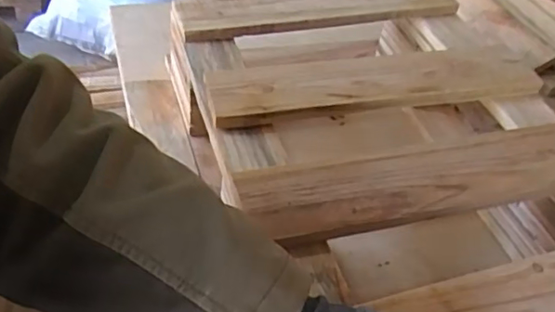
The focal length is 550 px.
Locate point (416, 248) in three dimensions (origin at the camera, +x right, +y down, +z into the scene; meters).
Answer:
(0.146, 0.097, 0.583)

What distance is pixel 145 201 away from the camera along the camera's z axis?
295mm

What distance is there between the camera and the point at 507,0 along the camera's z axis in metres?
0.911

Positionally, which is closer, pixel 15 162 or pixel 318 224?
pixel 15 162

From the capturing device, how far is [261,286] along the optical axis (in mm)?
287

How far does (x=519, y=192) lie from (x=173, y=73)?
0.440m

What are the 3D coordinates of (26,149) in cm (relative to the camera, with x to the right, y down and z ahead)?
(-12.9, -0.3, 28.2)

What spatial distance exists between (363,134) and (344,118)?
0.117 feet

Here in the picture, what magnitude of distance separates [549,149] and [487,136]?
0.181 ft

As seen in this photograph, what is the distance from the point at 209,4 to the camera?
63.4 centimetres

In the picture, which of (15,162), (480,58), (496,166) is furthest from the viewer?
(480,58)

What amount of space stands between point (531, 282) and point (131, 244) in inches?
11.08

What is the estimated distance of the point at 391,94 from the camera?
0.542m

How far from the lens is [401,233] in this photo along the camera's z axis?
0.586m

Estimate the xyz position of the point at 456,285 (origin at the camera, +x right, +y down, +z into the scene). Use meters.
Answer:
(0.125, 0.090, 0.387)

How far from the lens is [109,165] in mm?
300

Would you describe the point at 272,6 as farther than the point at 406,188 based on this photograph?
Yes

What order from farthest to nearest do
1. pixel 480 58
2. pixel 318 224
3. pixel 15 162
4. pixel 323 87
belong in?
pixel 480 58 > pixel 323 87 > pixel 318 224 > pixel 15 162

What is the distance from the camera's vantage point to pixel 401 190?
0.449 m

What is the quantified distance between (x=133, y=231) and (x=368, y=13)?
474 millimetres

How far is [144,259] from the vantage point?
0.933 ft

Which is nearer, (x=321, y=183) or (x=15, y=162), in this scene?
(x=15, y=162)

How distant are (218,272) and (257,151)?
0.215m
